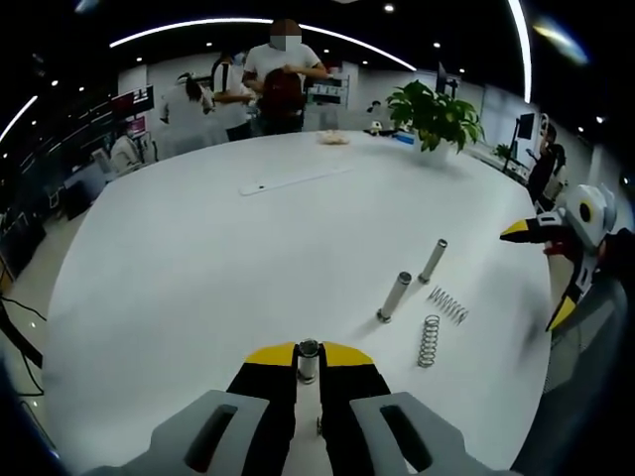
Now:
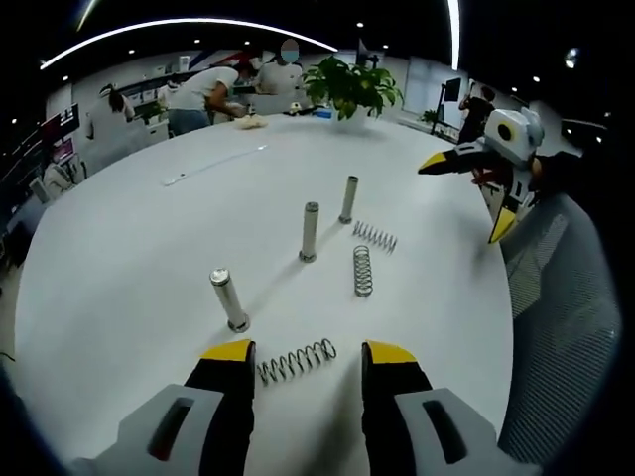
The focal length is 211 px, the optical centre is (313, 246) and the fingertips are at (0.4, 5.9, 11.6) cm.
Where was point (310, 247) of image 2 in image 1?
[390, 311]
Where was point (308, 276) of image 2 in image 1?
[380, 336]
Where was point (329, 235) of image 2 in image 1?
[407, 295]
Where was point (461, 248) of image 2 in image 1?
[518, 325]
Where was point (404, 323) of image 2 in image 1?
[450, 399]
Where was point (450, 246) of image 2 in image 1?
[510, 323]
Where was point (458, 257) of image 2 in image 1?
[514, 336]
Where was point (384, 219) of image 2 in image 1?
[458, 283]
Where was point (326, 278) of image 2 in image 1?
[396, 342]
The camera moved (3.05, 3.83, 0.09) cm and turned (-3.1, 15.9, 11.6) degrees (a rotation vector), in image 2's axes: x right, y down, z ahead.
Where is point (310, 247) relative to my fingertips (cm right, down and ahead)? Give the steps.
Match in image 1: (390, 311)
Lens distortion: too large to triangulate
Depth by eye ≈ 19.2 cm
Right of the camera = (x - centre x) · depth / focal length = (310 - 313) · 19.2 / 211 = -0.3 cm
Down from the camera = (y - centre y) · depth / focal length = (247 - 246) · 19.2 / 211 = 0.1 cm
From the fingertips = (right, down, depth) - fingertips = (-0.3, 0.1, 19.2) - (0.4, 5.9, 11.6) = (-0.7, -5.8, 7.6) cm
Between the fingers? no
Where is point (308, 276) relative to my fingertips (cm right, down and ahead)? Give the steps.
Match in image 1: (380, 336)
Lens distortion: too large to triangulate
Depth by eye ≈ 18.8 cm
Right of the camera = (x - centre x) · depth / focal length = (308 - 313) · 18.8 / 211 = -0.4 cm
Down from the camera = (y - centre y) · depth / focal length = (276 - 246) · 18.8 / 211 = 2.7 cm
From the fingertips = (right, down, depth) - fingertips = (-0.4, 2.7, 18.8) - (0.4, 5.9, 11.6) = (-0.8, -3.2, 7.2) cm
Between the fingers? no
